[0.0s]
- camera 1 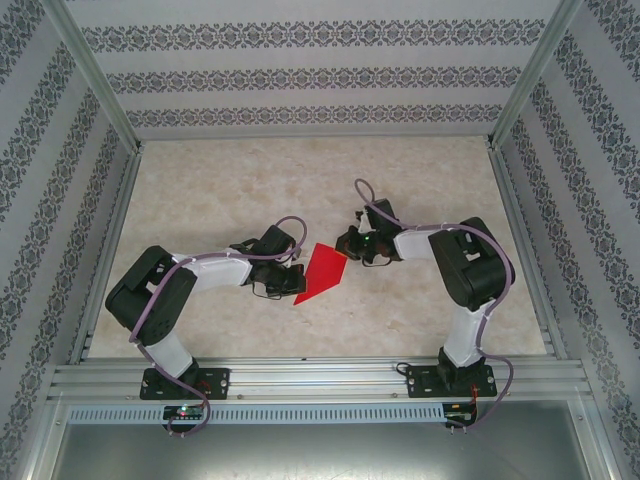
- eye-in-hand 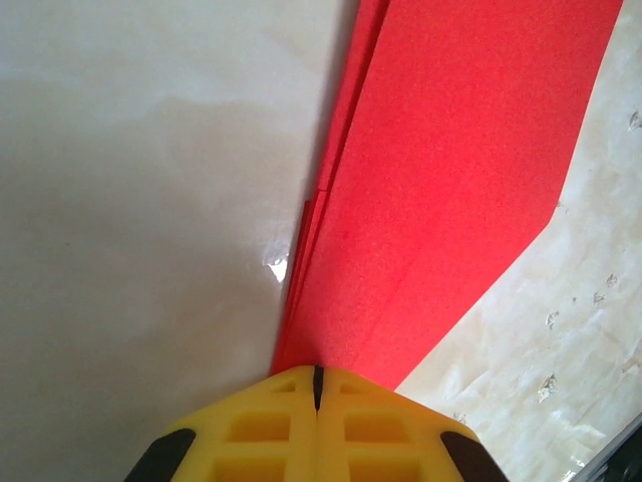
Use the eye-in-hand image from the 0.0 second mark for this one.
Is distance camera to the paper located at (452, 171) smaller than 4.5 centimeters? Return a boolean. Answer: false
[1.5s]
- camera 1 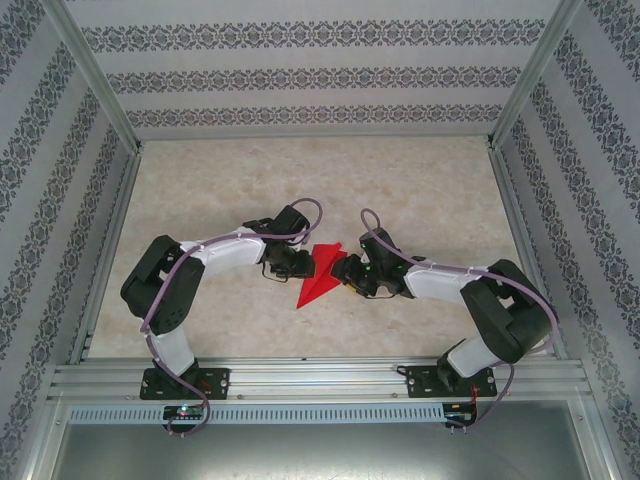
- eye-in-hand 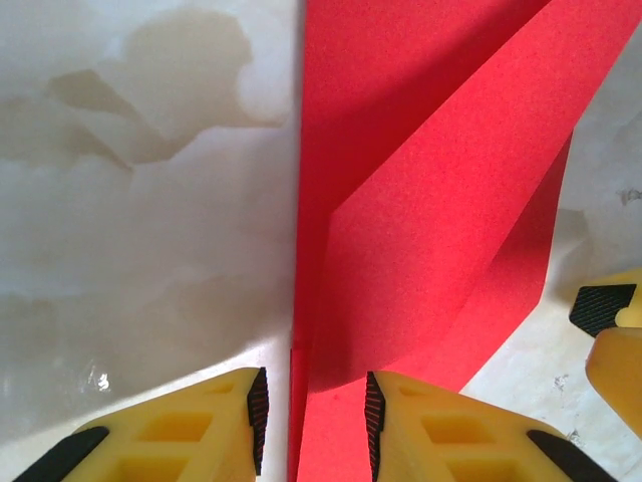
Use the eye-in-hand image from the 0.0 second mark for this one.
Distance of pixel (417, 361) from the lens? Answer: I'd say 11.5 centimeters.
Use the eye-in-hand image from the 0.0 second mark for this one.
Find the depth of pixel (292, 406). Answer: Somewhere near 7.2 centimeters.
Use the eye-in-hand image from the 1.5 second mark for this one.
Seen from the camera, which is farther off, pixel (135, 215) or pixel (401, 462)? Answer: I'd go with pixel (135, 215).
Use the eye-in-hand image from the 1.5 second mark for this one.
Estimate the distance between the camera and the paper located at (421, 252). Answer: Around 10.0 centimeters.
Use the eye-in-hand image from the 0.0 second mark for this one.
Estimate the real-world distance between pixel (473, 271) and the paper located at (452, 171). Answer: Looks like 3.5 centimeters.
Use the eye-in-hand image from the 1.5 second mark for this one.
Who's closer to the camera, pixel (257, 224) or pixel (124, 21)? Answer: Pixel (124, 21) is in front.
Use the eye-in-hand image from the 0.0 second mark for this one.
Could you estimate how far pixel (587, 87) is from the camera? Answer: Looks like 11.8 centimeters.
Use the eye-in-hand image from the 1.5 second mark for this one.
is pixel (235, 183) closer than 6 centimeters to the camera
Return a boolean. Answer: false
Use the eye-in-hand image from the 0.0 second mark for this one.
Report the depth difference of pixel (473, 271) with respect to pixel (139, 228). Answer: By about 5.4 centimeters.
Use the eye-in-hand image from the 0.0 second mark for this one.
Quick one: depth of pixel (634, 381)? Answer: That's 24.6 centimeters.
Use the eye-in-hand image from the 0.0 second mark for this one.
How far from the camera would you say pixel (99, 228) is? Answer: The depth is 6.0 centimeters.
